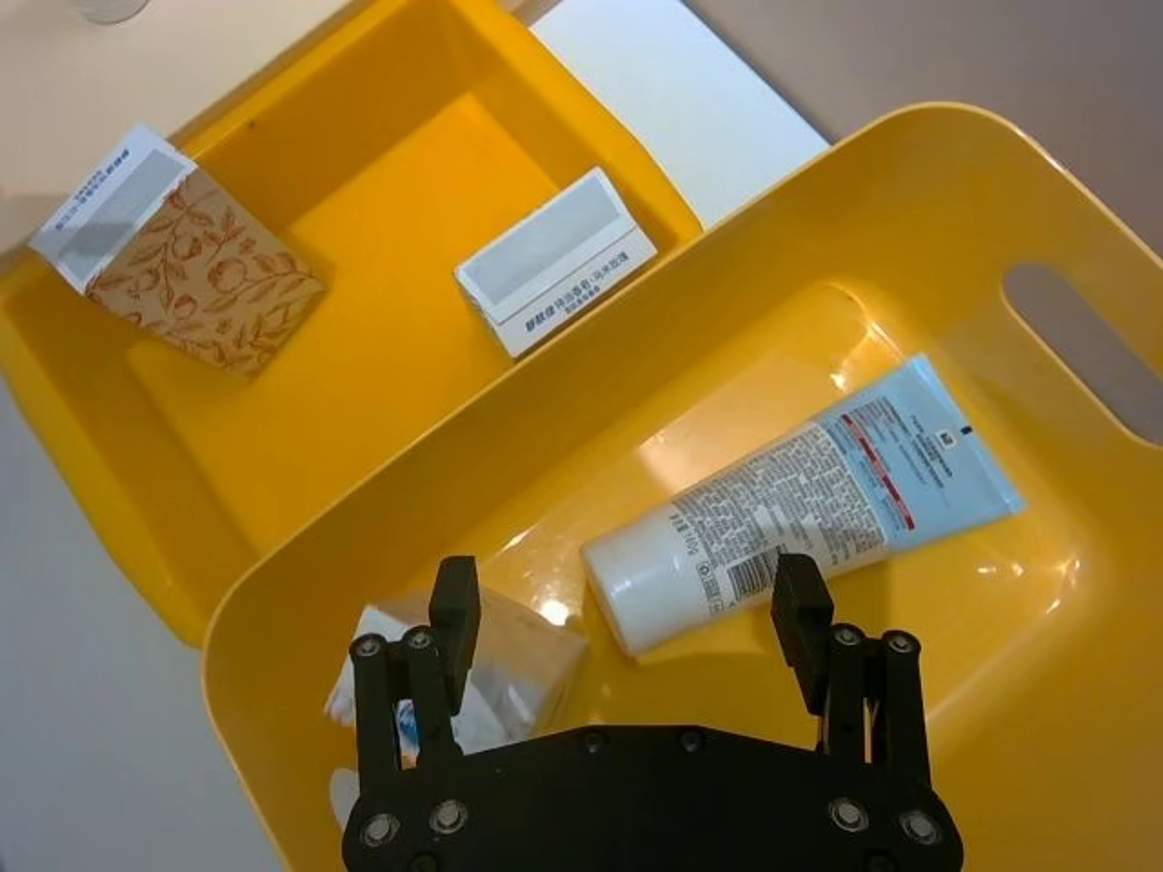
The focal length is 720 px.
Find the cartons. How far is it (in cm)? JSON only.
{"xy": [555, 284], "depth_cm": 23.4}
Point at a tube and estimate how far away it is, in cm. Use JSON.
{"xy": [800, 507], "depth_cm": 28.2}
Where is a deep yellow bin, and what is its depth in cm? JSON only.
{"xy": [1018, 164], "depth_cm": 22.0}
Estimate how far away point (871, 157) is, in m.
0.235
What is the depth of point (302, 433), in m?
0.336
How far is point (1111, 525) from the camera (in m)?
0.284
